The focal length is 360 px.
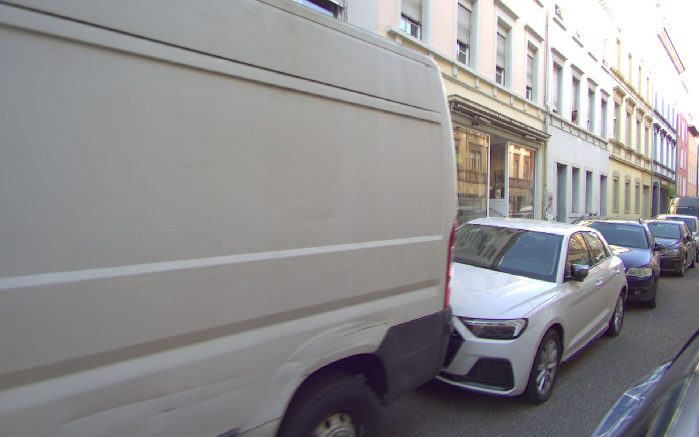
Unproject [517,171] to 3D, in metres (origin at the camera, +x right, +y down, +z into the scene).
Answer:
(6.58, -1.57, 13.80)

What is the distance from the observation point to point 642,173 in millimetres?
23512

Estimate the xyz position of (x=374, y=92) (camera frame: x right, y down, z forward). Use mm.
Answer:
(130, -513, 1582)

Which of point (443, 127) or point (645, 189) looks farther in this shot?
point (645, 189)

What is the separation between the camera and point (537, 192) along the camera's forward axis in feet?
42.0

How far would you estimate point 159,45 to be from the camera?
3.71ft

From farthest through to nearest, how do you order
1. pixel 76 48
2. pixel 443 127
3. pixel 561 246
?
1. pixel 561 246
2. pixel 443 127
3. pixel 76 48

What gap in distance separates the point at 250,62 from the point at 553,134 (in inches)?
586

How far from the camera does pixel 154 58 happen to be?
4.15ft

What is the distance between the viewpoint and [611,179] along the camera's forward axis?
18.6 m

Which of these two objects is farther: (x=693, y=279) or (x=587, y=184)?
(x=587, y=184)

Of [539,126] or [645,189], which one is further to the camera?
[645,189]

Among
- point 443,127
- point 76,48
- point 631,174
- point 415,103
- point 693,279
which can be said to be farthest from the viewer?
point 631,174

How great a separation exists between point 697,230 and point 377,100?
14584 millimetres

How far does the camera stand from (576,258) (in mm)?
3651

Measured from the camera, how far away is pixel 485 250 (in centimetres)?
397

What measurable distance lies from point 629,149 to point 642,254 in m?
19.4

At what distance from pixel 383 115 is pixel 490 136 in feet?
31.7

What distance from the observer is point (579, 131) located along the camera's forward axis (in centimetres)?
1554

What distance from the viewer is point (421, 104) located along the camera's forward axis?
5.92 feet

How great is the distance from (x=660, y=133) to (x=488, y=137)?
2645cm

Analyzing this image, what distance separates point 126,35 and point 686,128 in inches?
1963

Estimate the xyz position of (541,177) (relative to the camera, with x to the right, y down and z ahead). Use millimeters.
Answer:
(7045, -1277, 12911)
